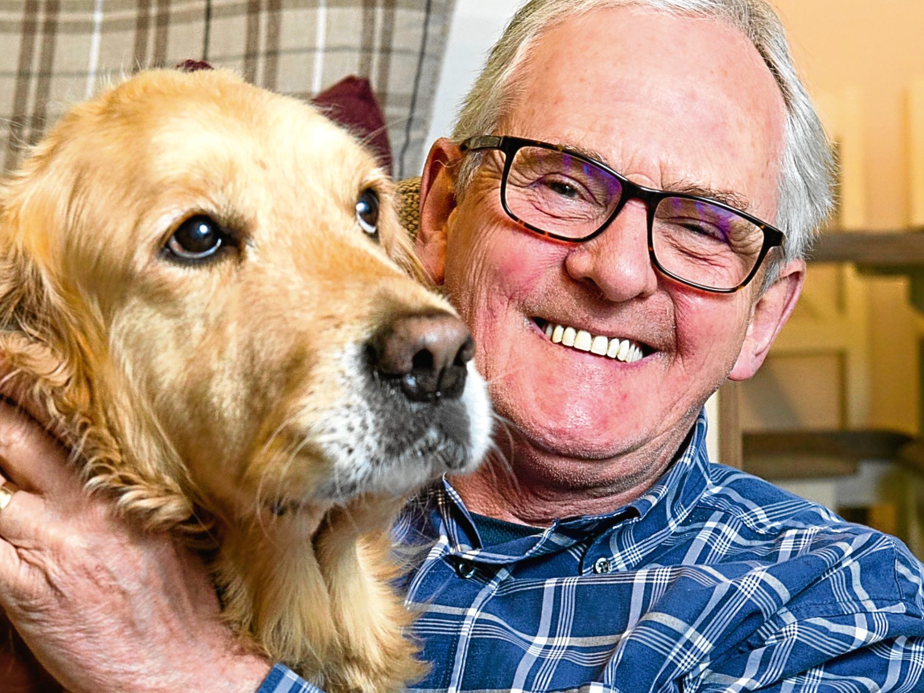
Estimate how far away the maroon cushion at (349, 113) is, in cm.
82.6
